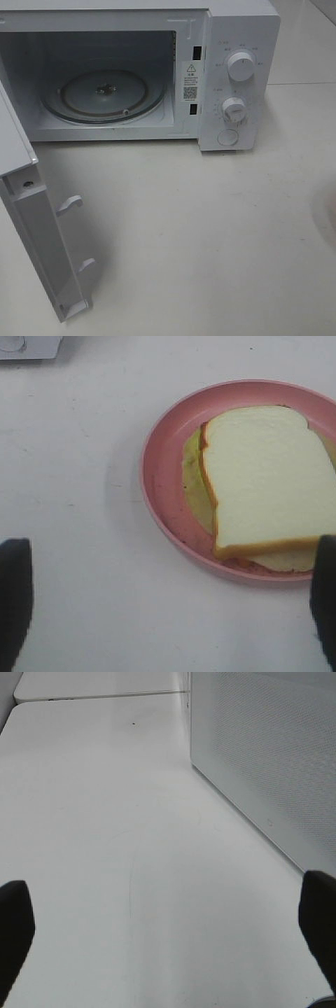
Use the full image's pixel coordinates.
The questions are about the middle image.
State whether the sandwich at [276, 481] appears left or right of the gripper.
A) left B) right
B)
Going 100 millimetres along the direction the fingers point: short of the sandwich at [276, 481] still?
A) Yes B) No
A)
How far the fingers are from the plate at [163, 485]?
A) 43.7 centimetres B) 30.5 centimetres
B)
